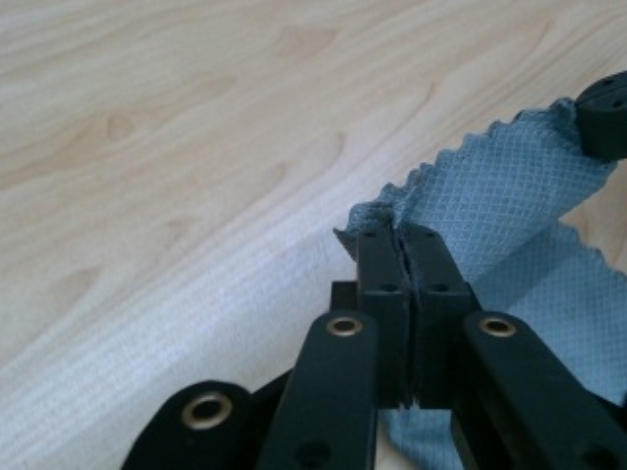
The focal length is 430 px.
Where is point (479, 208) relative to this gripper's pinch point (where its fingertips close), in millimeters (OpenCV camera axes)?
(28, -14, 10)

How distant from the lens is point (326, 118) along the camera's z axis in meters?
0.203

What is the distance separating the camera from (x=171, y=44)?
221mm

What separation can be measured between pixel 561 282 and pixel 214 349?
132 millimetres

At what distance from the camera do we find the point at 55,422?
13.5 centimetres

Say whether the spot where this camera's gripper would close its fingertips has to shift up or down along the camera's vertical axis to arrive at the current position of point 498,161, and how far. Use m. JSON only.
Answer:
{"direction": "up", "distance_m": 0.030}

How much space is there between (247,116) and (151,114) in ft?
0.138

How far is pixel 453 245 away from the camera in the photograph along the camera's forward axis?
4.44 inches

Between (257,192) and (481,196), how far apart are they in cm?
9.3

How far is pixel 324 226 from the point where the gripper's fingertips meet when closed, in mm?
66

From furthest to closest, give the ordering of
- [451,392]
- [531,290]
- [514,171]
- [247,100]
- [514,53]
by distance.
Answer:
[514,53] > [247,100] > [531,290] > [514,171] > [451,392]

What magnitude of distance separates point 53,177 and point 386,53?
0.563ft

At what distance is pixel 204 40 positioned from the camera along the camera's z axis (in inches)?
8.83

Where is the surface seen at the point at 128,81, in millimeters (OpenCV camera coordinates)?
(-86, -72, 206)

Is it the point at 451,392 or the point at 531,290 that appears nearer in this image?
the point at 451,392

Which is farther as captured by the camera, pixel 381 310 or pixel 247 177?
pixel 247 177

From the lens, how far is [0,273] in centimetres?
15.7

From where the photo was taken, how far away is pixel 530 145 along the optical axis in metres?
0.130

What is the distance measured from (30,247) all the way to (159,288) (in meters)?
0.050

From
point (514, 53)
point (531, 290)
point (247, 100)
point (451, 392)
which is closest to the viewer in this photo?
point (451, 392)

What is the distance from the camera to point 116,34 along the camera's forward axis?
0.727 ft

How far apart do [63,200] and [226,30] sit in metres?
0.123

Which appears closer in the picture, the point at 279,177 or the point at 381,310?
the point at 381,310

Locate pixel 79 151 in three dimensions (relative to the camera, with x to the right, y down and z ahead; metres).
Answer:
(-0.097, -0.035, 0.184)

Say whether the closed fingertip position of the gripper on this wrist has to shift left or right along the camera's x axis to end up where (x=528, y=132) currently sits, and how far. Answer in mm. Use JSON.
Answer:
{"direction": "right", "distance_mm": 49}

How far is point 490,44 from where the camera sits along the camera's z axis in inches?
9.56

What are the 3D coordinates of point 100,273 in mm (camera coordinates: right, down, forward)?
(-76, 14, 159)
